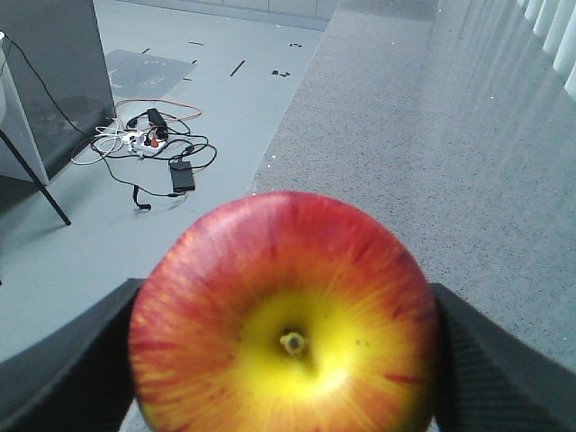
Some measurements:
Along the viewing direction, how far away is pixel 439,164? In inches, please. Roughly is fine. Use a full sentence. Along the camera's viewing axis, pixel 439,164 is 34in out.
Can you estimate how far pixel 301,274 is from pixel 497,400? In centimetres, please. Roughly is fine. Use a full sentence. The straight-line distance between pixel 497,400 and pixel 301,274 is 4cm.
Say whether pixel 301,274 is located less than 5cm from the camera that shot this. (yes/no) no
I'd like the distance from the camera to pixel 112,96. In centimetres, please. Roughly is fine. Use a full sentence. Relative to the camera, pixel 112,96 sits at a depth of 246cm.
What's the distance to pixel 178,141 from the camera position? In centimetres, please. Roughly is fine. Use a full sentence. Seen from the camera, pixel 178,141 lies at a depth of 239cm.
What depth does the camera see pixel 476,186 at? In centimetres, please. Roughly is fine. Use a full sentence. Pixel 476,186 has a depth from the camera of 80cm.
